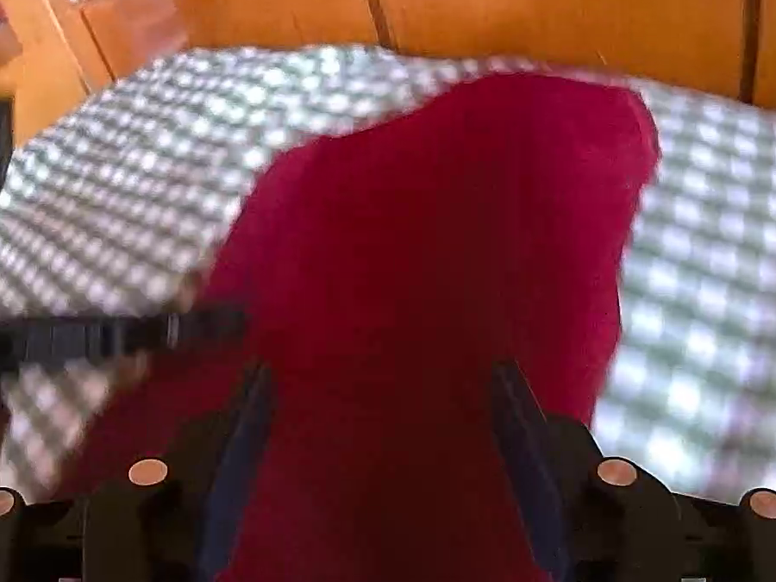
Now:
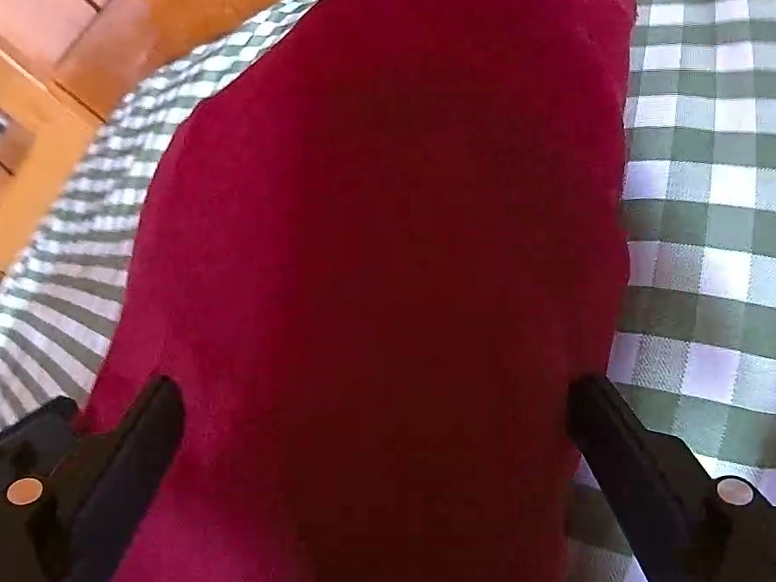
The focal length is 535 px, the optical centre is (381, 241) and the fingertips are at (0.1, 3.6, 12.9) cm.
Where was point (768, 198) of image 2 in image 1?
[722, 351]
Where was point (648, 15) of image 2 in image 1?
[674, 204]
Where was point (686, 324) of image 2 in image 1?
[653, 417]
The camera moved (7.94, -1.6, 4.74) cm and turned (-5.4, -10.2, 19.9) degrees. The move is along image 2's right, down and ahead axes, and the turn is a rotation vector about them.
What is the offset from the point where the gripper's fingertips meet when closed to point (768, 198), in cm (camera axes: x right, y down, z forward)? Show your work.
Same point in image 1: (722, 351)
Lens distortion: too large to triangulate
Depth by eye ~ 12.6 cm
Right of the camera ~ 11.3 cm
Down from the camera ~ -1.2 cm
From the fingertips = (right, down, depth) - fingertips = (11.3, -1.2, 12.6) - (0.1, 3.6, 12.9) = (11.2, -4.8, -0.3) cm
Between the fingers? no
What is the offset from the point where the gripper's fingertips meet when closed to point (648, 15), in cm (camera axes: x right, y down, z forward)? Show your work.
Same point in image 1: (674, 204)
Lens distortion: significant, but it mostly cancels in the depth
With the camera's turn undone = (674, 204) rotated by (5.4, 10.2, -19.9) degrees = (773, 15)
Shift in x = 773 - 648 = 125 px
Pixels from centre = 773 - 381 = 392 px
Depth = (focal length * move right - pixels from centre * move ahead) / shift = (535 * 7.94 - 392 * 4.74) / 125 = (4247.9 - 1858.08) / 125 = 2389.82 / 125 = 19.1 cm
Right of the camera ~ 11.3 cm
Down from the camera ~ -9.5 cm
From the fingertips = (right, down, depth) - fingertips = (11.3, -9.5, 19.1) - (0.1, 3.6, 12.9) = (11.2, -13.1, 6.2) cm
Between the fingers? no
